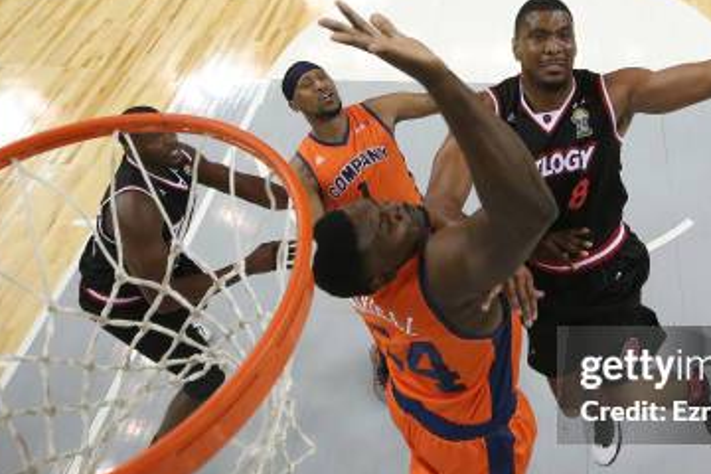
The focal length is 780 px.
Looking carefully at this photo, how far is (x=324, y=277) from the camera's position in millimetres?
1784

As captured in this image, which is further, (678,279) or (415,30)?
(415,30)

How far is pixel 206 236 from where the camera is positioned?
14.3ft

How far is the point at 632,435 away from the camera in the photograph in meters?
3.17

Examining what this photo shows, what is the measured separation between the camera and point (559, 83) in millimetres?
2612

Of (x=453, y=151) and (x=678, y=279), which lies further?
(x=678, y=279)

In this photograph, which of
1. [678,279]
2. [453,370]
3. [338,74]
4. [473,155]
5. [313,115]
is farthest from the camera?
[338,74]

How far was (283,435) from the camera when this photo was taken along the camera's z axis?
7.07 ft

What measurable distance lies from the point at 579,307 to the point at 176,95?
347 cm

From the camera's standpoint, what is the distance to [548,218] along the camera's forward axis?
1.52 metres

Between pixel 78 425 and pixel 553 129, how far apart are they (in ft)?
7.74

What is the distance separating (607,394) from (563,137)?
1.11m

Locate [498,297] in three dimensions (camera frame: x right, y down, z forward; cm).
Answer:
(37, 16, 200)

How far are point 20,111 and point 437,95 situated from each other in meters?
4.71

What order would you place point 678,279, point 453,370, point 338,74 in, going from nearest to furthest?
point 453,370 < point 678,279 < point 338,74

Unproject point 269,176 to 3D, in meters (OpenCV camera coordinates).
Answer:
(-0.31, -0.22, 2.93)

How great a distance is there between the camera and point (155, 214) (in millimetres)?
2810

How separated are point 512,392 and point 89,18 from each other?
529 centimetres

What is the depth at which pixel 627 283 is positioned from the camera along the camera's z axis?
286 centimetres

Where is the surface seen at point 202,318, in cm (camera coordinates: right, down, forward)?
(-49, 27, 261)

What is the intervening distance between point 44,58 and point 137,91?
0.97 meters

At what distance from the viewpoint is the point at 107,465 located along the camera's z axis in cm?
337

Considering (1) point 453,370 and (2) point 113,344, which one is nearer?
(1) point 453,370
